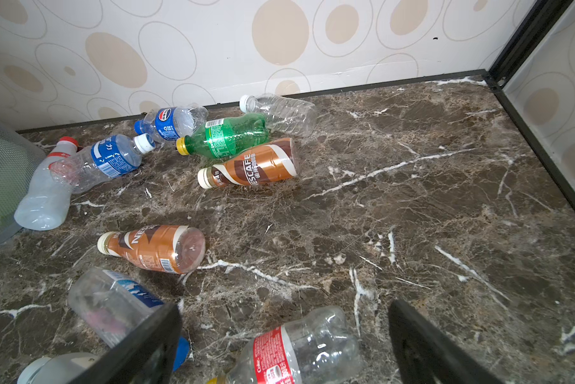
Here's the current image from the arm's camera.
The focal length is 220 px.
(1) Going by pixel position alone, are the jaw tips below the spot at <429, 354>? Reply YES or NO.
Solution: NO
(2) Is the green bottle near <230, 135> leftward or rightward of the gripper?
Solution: Left
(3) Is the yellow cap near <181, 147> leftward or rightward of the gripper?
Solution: Left
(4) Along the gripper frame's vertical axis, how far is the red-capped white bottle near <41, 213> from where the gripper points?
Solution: 9.3 centimetres down
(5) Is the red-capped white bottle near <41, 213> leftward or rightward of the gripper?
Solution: Left
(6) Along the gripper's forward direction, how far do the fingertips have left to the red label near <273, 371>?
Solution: ~4.4 centimetres
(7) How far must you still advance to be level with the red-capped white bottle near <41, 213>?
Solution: ~22.2 centimetres
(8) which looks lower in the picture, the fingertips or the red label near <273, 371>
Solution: The red label near <273, 371>
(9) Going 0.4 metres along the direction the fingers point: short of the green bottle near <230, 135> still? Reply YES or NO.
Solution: NO
